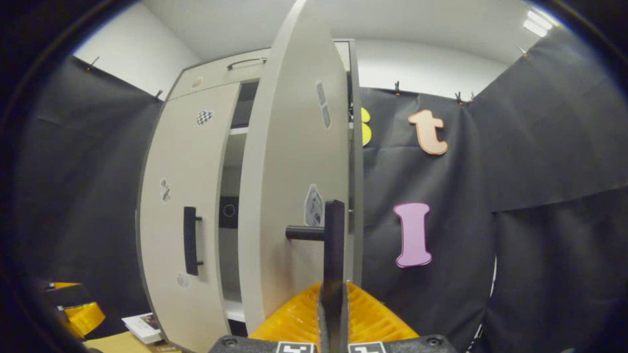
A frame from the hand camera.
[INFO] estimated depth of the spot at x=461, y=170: 30.7 inches.
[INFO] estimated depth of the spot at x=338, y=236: 4.5 inches.
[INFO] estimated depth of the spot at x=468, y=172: 30.0 inches.
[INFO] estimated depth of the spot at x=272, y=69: 5.7 inches.
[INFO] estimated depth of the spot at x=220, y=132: 15.7 inches.
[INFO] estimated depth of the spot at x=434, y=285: 25.8 inches.
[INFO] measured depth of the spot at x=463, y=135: 32.6 inches.
